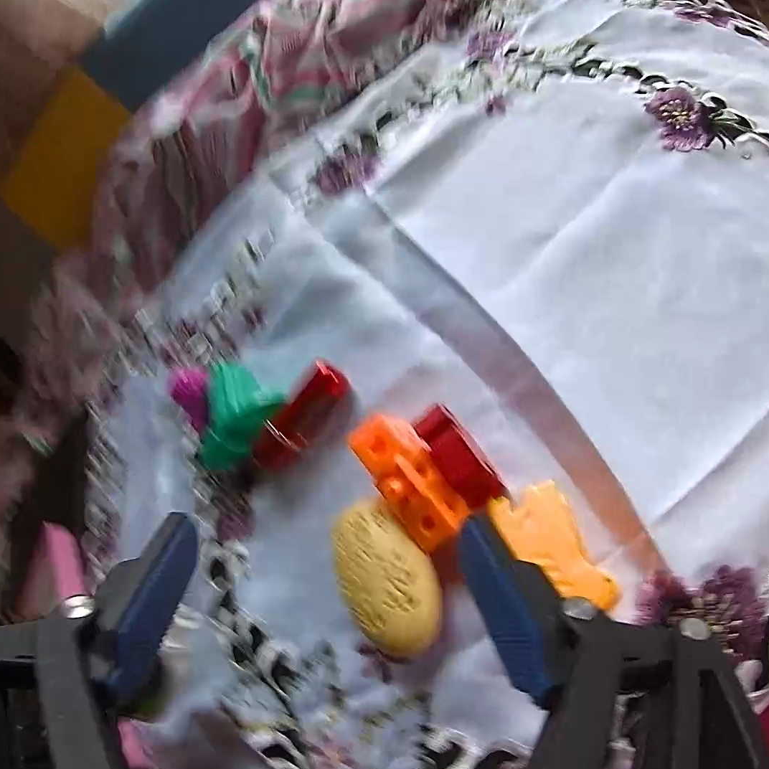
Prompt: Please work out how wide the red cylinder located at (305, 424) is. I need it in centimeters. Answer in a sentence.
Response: A gripper closing on the red cylinder located at (305, 424) needs an opening of about 2.5 cm.

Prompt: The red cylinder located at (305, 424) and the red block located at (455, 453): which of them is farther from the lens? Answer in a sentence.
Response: Of the red cylinder located at (305, 424) and the red block located at (455, 453), the one with the larger depth is the red cylinder.

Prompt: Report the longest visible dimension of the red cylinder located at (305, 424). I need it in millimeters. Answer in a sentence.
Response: Along its longest axis, the red cylinder located at (305, 424) measures 75 mm.

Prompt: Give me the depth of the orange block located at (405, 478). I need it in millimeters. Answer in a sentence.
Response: The orange block located at (405, 478) sits 177 mm from the camera.

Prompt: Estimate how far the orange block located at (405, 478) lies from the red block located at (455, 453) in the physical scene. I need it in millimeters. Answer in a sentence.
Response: The straight-line distance between the red block located at (455, 453) and the orange block located at (405, 478) is 23 mm.

